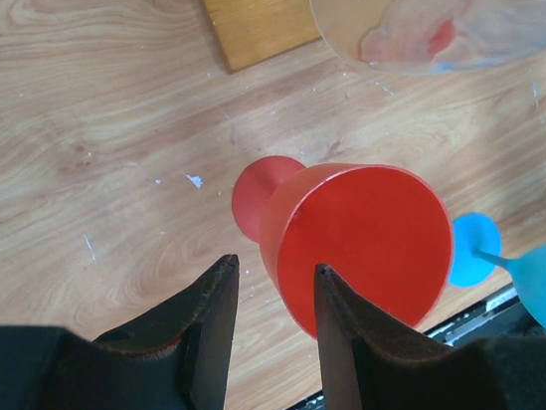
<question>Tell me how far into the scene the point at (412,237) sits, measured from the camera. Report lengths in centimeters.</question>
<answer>about 19.0cm</answer>
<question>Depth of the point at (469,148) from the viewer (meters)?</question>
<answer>about 0.364m</answer>
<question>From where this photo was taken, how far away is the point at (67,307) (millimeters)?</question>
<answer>about 294mm</answer>
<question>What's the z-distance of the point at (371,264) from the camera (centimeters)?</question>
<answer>about 21.0cm</answer>
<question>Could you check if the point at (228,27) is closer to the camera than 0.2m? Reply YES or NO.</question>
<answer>NO</answer>
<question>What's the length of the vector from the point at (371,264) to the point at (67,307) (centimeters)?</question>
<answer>about 23.2cm</answer>
